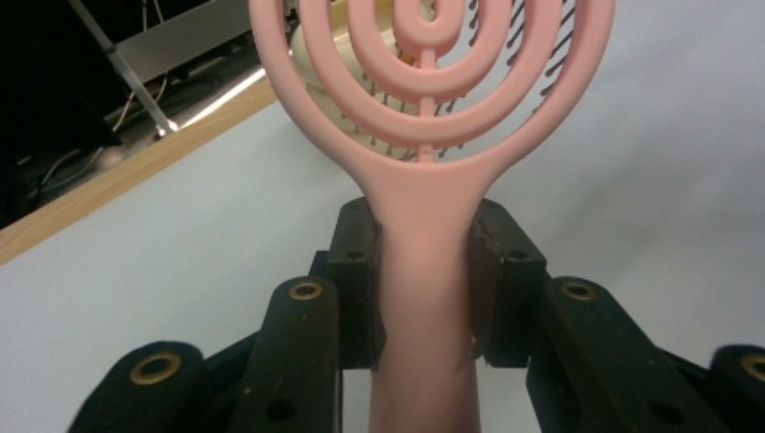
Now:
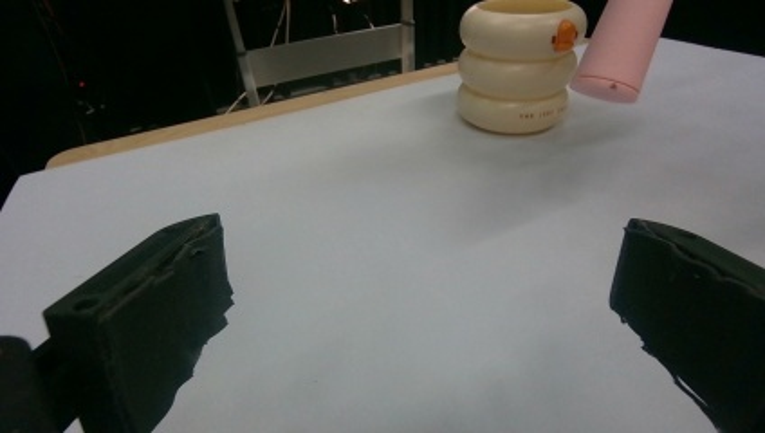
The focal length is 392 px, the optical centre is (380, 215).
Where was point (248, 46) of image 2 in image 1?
[115, 39]
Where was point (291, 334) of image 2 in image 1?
out of view
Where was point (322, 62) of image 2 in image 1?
[208, 35]
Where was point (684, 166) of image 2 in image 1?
[571, 172]
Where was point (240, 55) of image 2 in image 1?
[110, 51]
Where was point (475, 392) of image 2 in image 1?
out of view
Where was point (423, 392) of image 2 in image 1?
out of view
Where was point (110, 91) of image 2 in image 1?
out of view
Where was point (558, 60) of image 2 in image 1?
hidden
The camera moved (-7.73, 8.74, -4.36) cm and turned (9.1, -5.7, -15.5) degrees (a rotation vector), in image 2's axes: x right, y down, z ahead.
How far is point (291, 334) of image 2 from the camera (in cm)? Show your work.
In image 1: out of view, so can't triangulate
Depth by eye ≈ 19.4 cm
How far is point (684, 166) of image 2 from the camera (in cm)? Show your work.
In image 1: (571, 172)
Lens distortion: small
Corrected for the turn = (571, 172) rotated by (-9.1, 5.7, 15.5) degrees = (619, 294)
Parallax in y = 294 - 166 = 128 px
Pixels from centre = 294 - 215 = 79 px
Depth = (focal length × move down - pixels from centre × move ahead) / parallax = (392 × 8.74 - 79 × (-4.36)) / 128 = (3426.08 - (-344.44)) / 128 = 3770.52 / 128 = 29.5 cm
